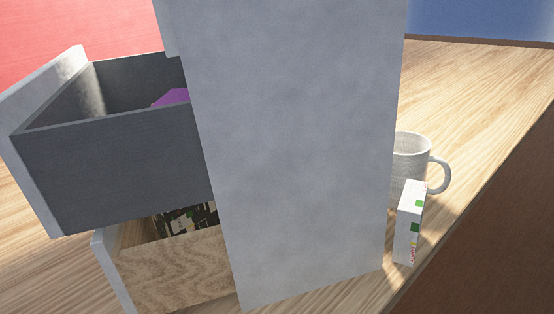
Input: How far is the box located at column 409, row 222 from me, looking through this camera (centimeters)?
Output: About 40.9 centimeters.
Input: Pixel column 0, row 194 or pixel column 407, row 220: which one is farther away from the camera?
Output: Pixel column 0, row 194 lies farther out.
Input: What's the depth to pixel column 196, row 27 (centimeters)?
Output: Depth: 24.4 centimeters.
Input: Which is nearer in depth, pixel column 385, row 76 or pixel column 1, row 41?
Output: It's pixel column 385, row 76.
